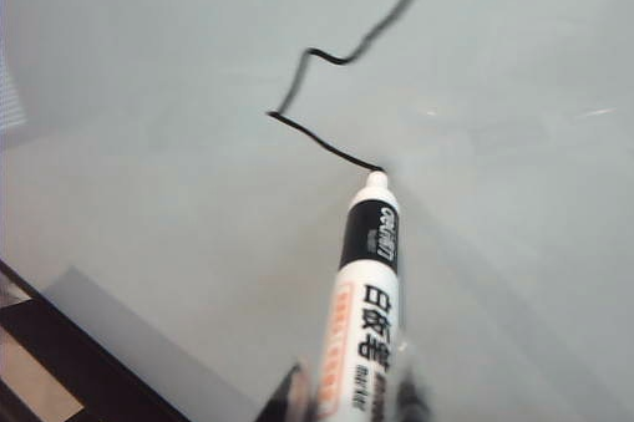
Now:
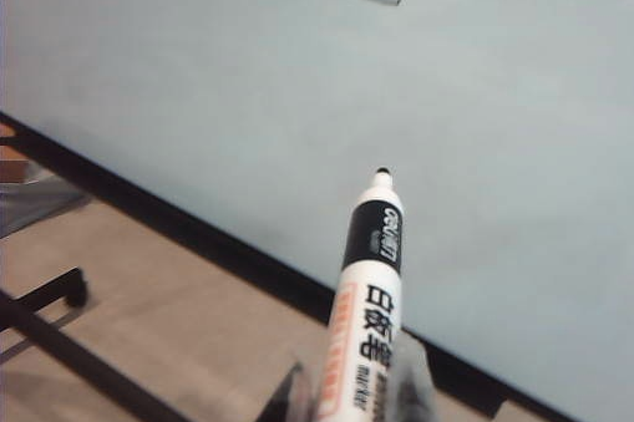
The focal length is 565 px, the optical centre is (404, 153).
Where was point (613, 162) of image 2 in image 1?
out of view
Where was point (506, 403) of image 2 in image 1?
out of view
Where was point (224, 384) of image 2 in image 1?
out of view
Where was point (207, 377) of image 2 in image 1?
out of view
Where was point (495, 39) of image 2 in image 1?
out of view
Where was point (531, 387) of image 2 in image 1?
out of view
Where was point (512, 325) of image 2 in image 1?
out of view
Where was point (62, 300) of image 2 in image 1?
out of view
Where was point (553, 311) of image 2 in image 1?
out of view
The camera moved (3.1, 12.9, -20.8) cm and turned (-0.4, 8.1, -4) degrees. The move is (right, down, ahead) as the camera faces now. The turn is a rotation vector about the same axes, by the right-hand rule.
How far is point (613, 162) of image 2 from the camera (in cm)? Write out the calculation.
Same point in image 1: out of view, so can't triangulate
Depth: about 32.9 cm
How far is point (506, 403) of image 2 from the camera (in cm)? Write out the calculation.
Same point in image 1: out of view, so can't triangulate
Depth: about 42.2 cm
